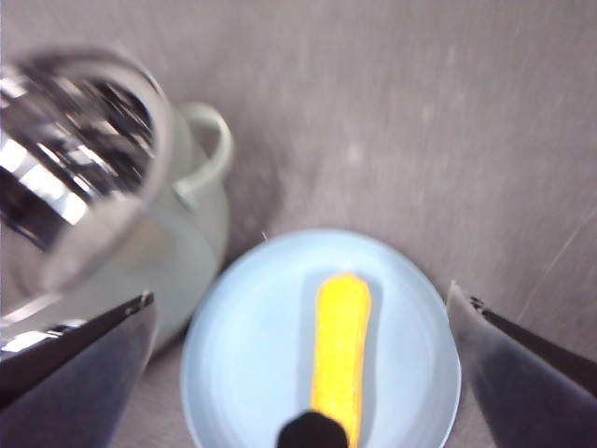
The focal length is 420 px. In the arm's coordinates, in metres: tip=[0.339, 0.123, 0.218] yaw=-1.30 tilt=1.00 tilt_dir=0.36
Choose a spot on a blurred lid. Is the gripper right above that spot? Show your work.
Blurred lid: at (76, 140)
Spot straight below the gripper: (340, 416)
Offset right in the image ≈ -0.219 m
Offset up in the image ≈ 0.217 m
Image right, in the arm's axes = (cos(yaw), sin(yaw)) = (cos(-1.30), sin(-1.30)) = (0.267, -0.964)
Image up, in the arm's axes = (-sin(yaw), cos(yaw)) = (0.964, 0.267)
Move = offset right × image right + offset up × image up = -0.219 × (0.267, -0.964) + 0.217 × (0.964, 0.267) = (0.151, 0.269) m
Target = tip + move = (0.339, 0.123) + (0.151, 0.269) = (0.490, 0.392) m
Length of the move = √(0.151² + 0.269²) = 0.308 m
Lined up (within 0.02 m)? 0.308 ≥ 0.02, so no
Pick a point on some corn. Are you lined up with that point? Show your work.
Corn: at (340, 346)
Spot straight below the gripper: (340, 416)
Offset right in the image ≈ 0.003 m
Offset up in the image ≈ 0.043 m
Image right, in the arm's axes = (cos(yaw), sin(yaw)) = (cos(-1.30), sin(-1.30)) = (0.267, -0.964)
Image up, in the arm's axes = (-sin(yaw), cos(yaw)) = (0.964, 0.267)
Move = offset right × image right + offset up × image up = 0.003 × (0.267, -0.964) + 0.043 × (0.964, 0.267) = (0.042, 0.009) m
Target = tip + move = (0.339, 0.123) + (0.042, 0.009) = (0.381, 0.132) m
Length of the move = √(0.042² + 0.009²) = 0.043 m
Lined up (within 0.02 m)? 0.043 ≥ 0.02, so no
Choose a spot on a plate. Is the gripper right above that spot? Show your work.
Plate: at (243, 374)
Spot straight below the gripper: (340, 416)
Offset right in the image ≈ -0.075 m
Offset up in the image ≈ 0.037 m
Image right, in the arm's axes = (cos(yaw), sin(yaw)) = (cos(-1.30), sin(-1.30)) = (0.267, -0.964)
Image up, in the arm's axes = (-sin(yaw), cos(yaw)) = (0.964, 0.267)
Move = offset right × image right + offset up × image up = -0.075 × (0.267, -0.964) + 0.037 × (0.964, 0.267) = (0.016, 0.082) m
Target = tip + move = (0.339, 0.123) + (0.016, 0.082) = (0.355, 0.205) m
Length of the move = √(0.016² + 0.082²) = 0.084 m
Lined up (within 0.02 m)? 0.084 ≥ 0.02, so no
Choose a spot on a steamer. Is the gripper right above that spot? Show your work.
Steamer: at (187, 243)
Spot straight below the gripper: (340, 416)
Offset right in the image ≈ -0.099 m
Offset up in the image ≈ 0.105 m
Image right, in the arm's axes = (cos(yaw), sin(yaw)) = (cos(-1.30), sin(-1.30)) = (0.267, -0.964)
Image up, in the arm's axes = (-sin(yaw), cos(yaw)) = (0.964, 0.267)
Move = offset right × image right + offset up × image up = -0.099 × (0.267, -0.964) + 0.105 × (0.964, 0.267) = (0.075, 0.123) m
Target = tip + move = (0.339, 0.123) + (0.075, 0.123) = (0.414, 0.246) m
Length of the move = √(0.075² + 0.123²) = 0.144 m
Lined up (within 0.02 m)? 0.144 ≥ 0.02, so no
